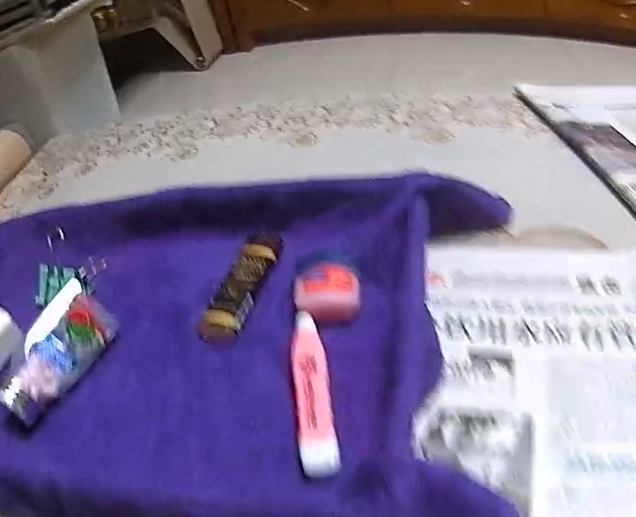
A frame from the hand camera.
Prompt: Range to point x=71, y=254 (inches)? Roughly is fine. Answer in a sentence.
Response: The depth of point x=71, y=254 is 15 in.

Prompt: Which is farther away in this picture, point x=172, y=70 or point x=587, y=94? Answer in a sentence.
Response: Of point x=172, y=70 and point x=587, y=94, the camera is farther from point x=172, y=70.

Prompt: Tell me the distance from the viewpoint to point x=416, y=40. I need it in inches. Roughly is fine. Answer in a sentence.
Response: From where the picture was taken, point x=416, y=40 is about 73 in away.

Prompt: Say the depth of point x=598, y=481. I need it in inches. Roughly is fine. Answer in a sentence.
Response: Measured from the camera, point x=598, y=481 is 8 in away.

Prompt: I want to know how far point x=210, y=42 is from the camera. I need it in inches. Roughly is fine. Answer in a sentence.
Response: The camera is separated from point x=210, y=42 by 80 in.

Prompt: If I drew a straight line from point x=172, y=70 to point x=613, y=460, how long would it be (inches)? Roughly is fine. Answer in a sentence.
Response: Between point x=172, y=70 and point x=613, y=460, the distance is 88 in.

